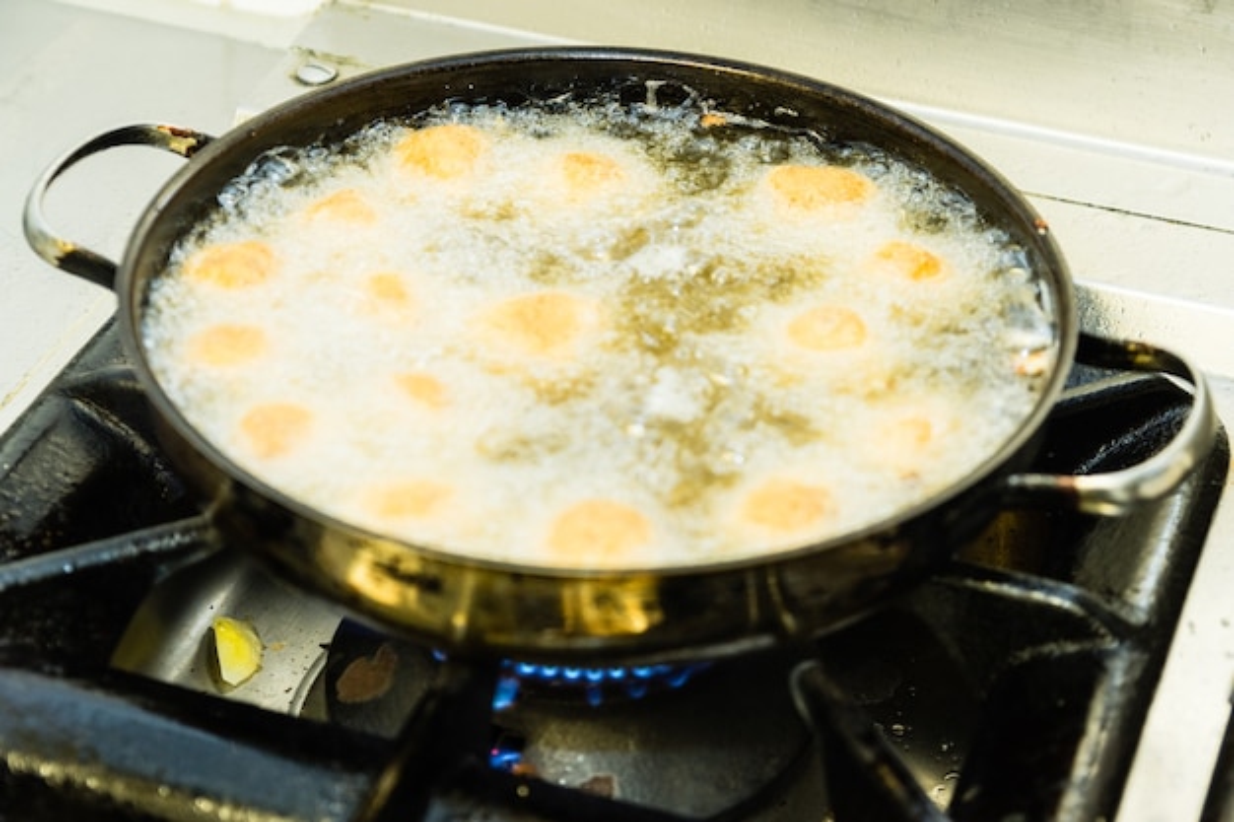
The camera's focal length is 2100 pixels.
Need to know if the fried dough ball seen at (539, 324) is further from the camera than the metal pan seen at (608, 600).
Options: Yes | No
Yes

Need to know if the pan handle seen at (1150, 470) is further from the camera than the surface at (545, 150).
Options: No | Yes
No

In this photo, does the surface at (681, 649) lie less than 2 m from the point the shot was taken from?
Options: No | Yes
Yes

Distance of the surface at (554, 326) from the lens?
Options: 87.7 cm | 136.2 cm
87.7 cm

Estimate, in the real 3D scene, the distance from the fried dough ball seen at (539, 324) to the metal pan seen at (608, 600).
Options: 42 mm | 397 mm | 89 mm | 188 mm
188 mm

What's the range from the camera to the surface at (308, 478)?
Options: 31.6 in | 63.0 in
31.6 in

